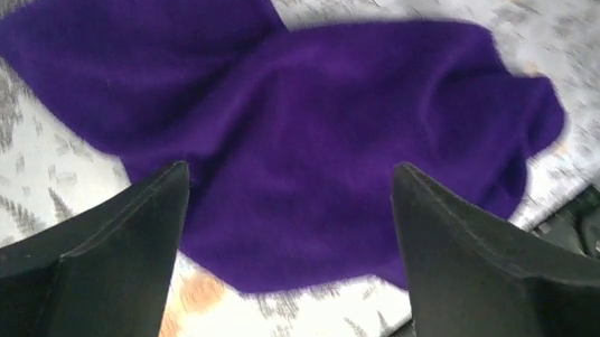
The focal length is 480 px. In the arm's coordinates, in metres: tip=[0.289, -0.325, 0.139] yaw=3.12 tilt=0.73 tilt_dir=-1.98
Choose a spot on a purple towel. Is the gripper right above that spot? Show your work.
Purple towel: at (291, 105)
Going straight down, the gripper lands at: (226, 107)
Error right in the image ~ 0.035 m
Error up in the image ~ -0.001 m
Image right, in the arm's axes = (cos(yaw), sin(yaw)) = (cos(3.12), sin(3.12)) = (-1.000, 0.022)
Image up, in the arm's axes = (-sin(yaw), cos(yaw)) = (-0.022, -1.000)
Move = error right * image right + error up * image up = 0.035 * (-1.000, 0.022) + (-0.001) * (-0.022, -1.000) = (-0.035, 0.002) m
Target = tip + move = (0.289, -0.325) + (-0.035, 0.002) = (0.254, -0.323) m
Distance to move = sqrt((-0.035)**2 + 0.002**2) = 0.035 m
Lined up (within 0.02 m)? 0.035 >= 0.02, so no
